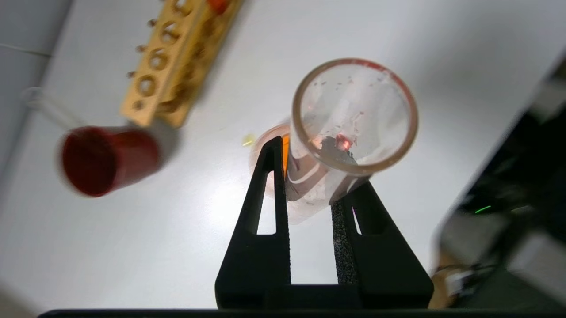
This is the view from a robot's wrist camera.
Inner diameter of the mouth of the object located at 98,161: 7.4 centimeters
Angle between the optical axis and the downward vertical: 11°
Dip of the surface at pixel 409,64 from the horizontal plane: 0°
